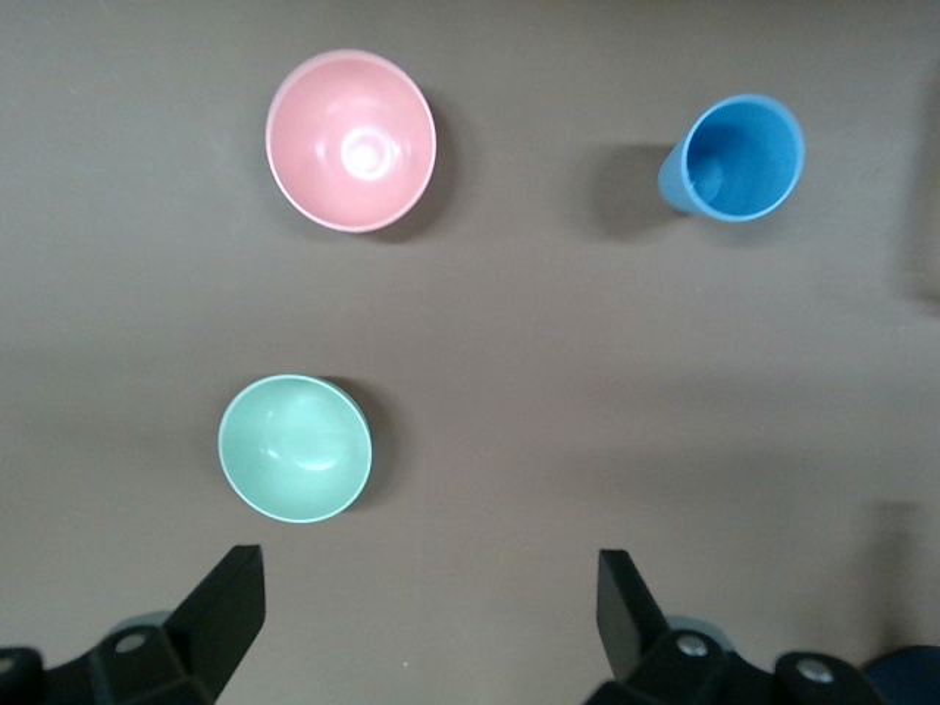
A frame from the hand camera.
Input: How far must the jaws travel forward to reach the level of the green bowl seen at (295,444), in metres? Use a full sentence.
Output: The forward offset of the green bowl seen at (295,444) from the gripper's fingertips along the gripper's pointing direction is 0.381 metres.
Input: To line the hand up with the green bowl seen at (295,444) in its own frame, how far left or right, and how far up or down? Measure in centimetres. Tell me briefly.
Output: Shift 15.8 centimetres left and 7.1 centimetres down.
